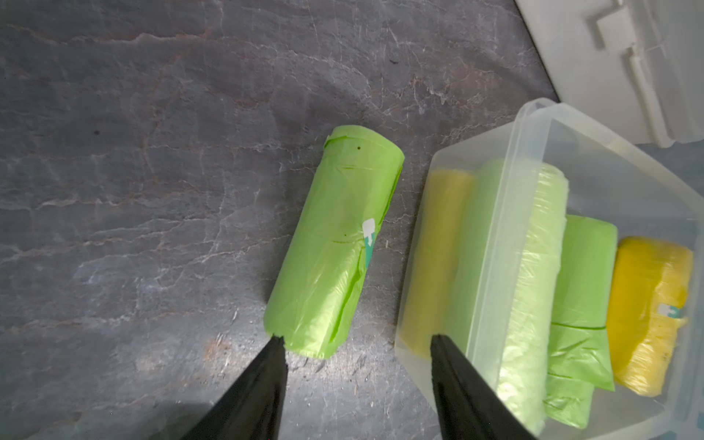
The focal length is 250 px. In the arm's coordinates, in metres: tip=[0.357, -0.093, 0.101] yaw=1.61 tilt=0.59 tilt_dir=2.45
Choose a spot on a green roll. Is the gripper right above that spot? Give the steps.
Green roll: pixel (311, 306)
Going straight down, the gripper lands at: (323, 309)
Offset right in the image ≈ -0.006 m
Offset up in the image ≈ 0.002 m
Image right, in the arm's axes = (cos(yaw), sin(yaw)) = (cos(1.61), sin(1.61)) = (-0.039, 0.999)
Image up, in the arm's axes = (-sin(yaw), cos(yaw)) = (-0.999, -0.039)
Move = offset right · image right + offset up · image up = -0.006 · (-0.039, 0.999) + 0.002 · (-0.999, -0.039) = (-0.002, -0.006) m
New position = tip + move = (0.357, -0.093) + (-0.002, -0.006) = (0.355, -0.099) m
Length of the move = √((-0.002)² + (-0.006)²) = 0.006 m
Lined up (within 0.02 m)? 0.006 < 0.02, so yes
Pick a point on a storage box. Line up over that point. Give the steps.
Storage box: pixel (624, 190)
Going straight down, the gripper lands at: (323, 309)
Offset right in the image ≈ 0.274 m
Offset up in the image ≈ 0.063 m
Image right, in the arm's axes = (cos(yaw), sin(yaw)) = (cos(1.61), sin(1.61)) = (-0.039, 0.999)
Image up, in the arm's axes = (-sin(yaw), cos(yaw)) = (-0.999, -0.039)
Move = offset right · image right + offset up · image up = 0.274 · (-0.039, 0.999) + 0.063 · (-0.999, -0.039) = (-0.074, 0.271) m
New position = tip + move = (0.357, -0.093) + (-0.074, 0.271) = (0.283, 0.178) m
Length of the move = √((-0.074)² + 0.271²) = 0.281 m
Lined up to begin with (within 0.02 m)? 0.281 ≥ 0.02, so no
